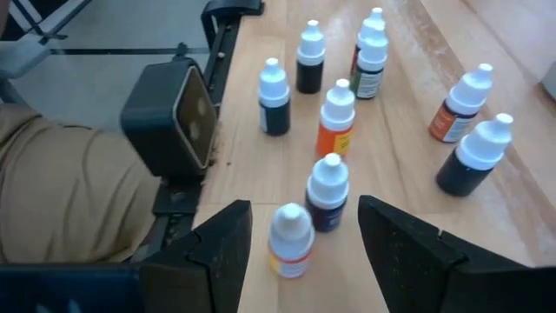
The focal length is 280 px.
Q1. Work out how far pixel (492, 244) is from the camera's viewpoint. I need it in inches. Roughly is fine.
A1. 5 in

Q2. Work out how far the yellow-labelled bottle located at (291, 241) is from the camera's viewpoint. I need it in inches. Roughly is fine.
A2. 4 in

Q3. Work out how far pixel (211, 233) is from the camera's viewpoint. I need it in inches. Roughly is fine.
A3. 3 in

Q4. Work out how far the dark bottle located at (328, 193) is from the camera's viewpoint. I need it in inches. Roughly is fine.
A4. 5 in

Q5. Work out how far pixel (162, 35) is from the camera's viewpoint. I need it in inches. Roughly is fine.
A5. 77 in

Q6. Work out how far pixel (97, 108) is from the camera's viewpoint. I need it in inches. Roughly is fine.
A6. 59 in

